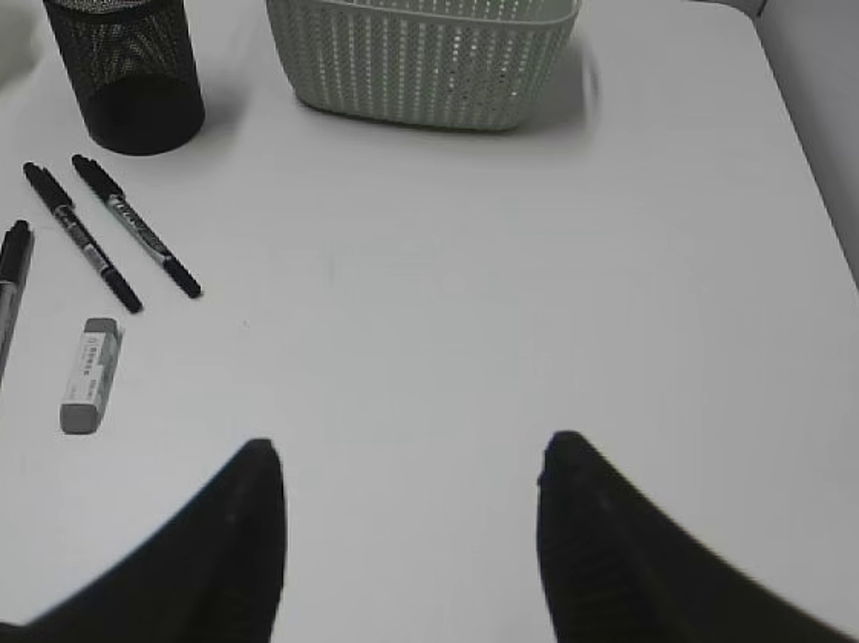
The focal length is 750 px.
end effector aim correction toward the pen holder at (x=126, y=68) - 160 millimeters to the left, 35 millimeters up
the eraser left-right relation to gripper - left
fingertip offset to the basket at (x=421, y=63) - 11 millimeters to the right, 36 millimeters up, 392 millimeters forward
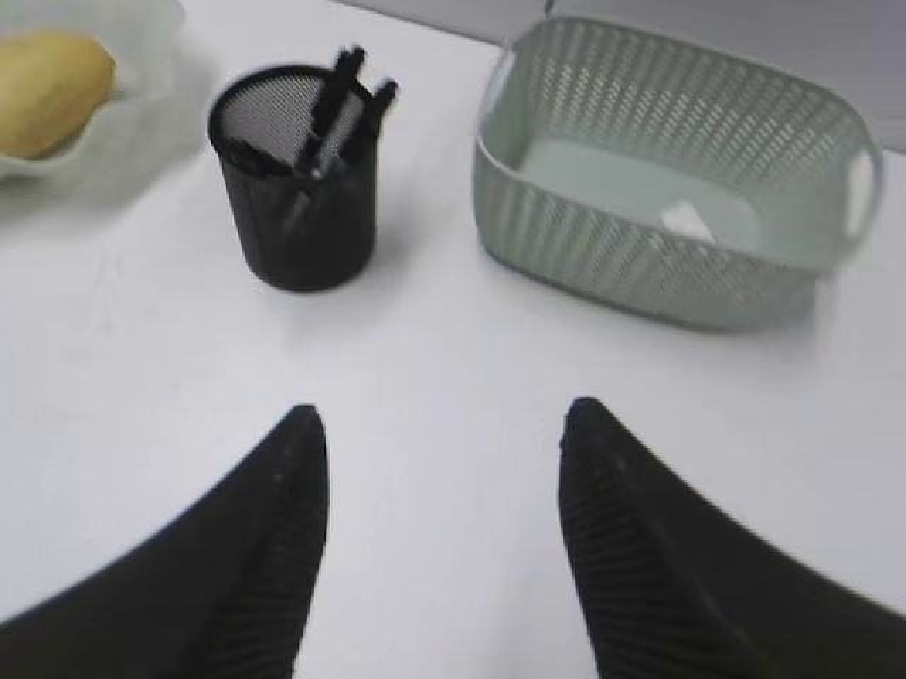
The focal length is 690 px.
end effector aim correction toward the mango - 214 millimeters to the left, 27 millimeters up
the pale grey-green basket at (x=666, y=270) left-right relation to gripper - right
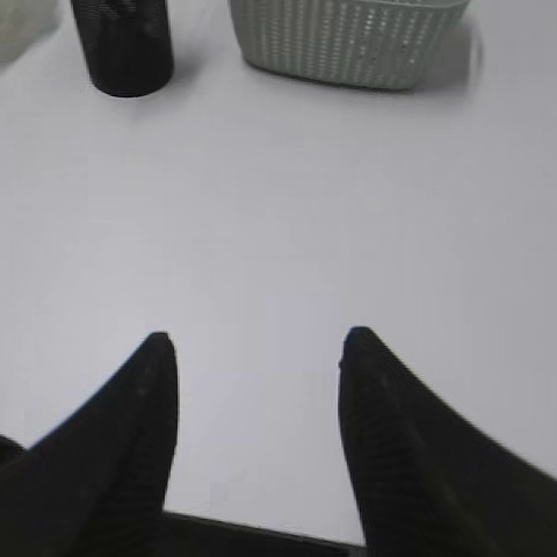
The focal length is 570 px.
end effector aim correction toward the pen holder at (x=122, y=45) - 103 millimeters to the left, 38 millimeters up
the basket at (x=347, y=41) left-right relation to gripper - right
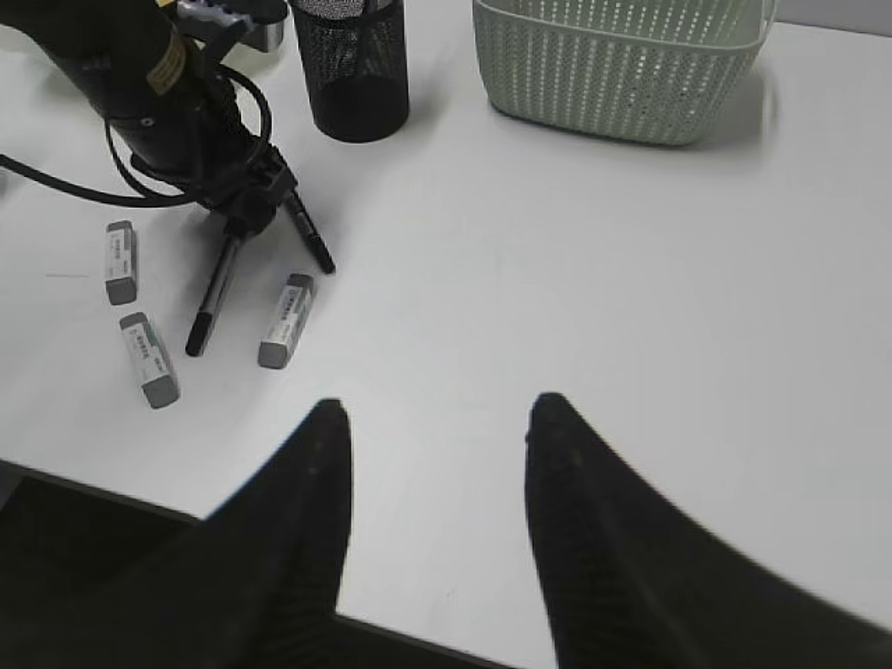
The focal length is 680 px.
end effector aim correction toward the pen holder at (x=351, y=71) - 54 millimeters to the left, 27 millimeters up
